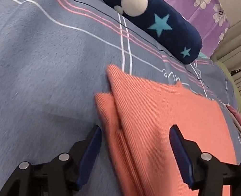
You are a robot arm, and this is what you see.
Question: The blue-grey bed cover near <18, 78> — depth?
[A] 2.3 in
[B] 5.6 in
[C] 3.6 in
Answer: [C]

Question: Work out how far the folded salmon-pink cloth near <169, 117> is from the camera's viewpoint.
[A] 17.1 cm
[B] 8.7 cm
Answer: [A]

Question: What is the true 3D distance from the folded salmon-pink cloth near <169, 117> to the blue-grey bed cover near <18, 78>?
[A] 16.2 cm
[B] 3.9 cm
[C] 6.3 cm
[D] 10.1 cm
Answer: [A]

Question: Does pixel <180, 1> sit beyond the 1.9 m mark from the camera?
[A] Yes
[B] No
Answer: [B]

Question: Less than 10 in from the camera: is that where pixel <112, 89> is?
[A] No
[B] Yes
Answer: [B]

